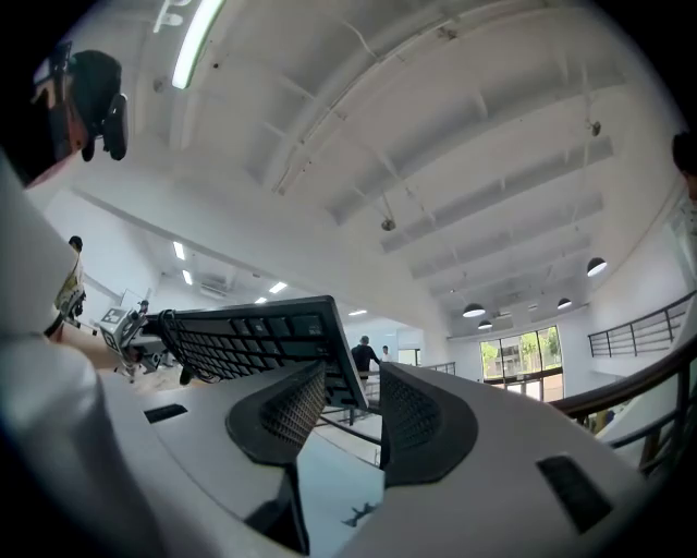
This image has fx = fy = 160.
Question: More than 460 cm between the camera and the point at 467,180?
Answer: no

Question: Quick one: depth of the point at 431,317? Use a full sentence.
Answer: Measured from the camera, the point at 431,317 is 547.9 cm away.

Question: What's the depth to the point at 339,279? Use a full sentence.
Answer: The point at 339,279 lies at roughly 298.6 cm from the camera.

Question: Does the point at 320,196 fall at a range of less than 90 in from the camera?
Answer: no

